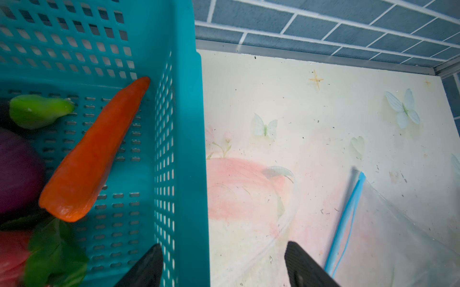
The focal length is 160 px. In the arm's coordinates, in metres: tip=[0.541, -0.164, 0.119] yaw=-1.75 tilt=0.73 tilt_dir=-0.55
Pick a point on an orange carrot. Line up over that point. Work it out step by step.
Orange carrot: pixel (72, 188)
Where the gripper would land: (194, 221)
Error right in the picture ≈ -0.096 m
Error up in the picture ≈ 0.034 m
Picture right, in the arm's axes = (cos(yaw), sin(yaw)) = (cos(-1.75), sin(-1.75)) = (-0.178, -0.984)
Picture up, in the arm's axes = (-sin(yaw), cos(yaw)) = (0.984, -0.178)
Move = error right · picture right + error up · picture up = -0.096 · (-0.178, -0.984) + 0.034 · (0.984, -0.178) = (0.051, 0.088) m
Target = tip + move = (0.541, -0.164) + (0.051, 0.088) = (0.592, -0.076) m
Length of the move = √(0.051² + 0.088²) = 0.102 m
Already lined up (within 0.02 m)? 0.102 ≥ 0.02, so no
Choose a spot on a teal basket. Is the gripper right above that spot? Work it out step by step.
Teal basket: pixel (77, 49)
Where the gripper would land: (194, 221)
Error right in the picture ≈ -0.115 m
Error up in the picture ≈ 0.148 m
Picture right, in the arm's axes = (cos(yaw), sin(yaw)) = (cos(-1.75), sin(-1.75)) = (-0.178, -0.984)
Picture up, in the arm's axes = (-sin(yaw), cos(yaw)) = (0.984, -0.178)
Move = error right · picture right + error up · picture up = -0.115 · (-0.178, -0.984) + 0.148 · (0.984, -0.178) = (0.166, 0.087) m
Target = tip + move = (0.541, -0.164) + (0.166, 0.087) = (0.707, -0.077) m
Length of the move = √(0.166² + 0.087²) = 0.187 m
Lined up (within 0.02 m)? 0.187 ≥ 0.02, so no
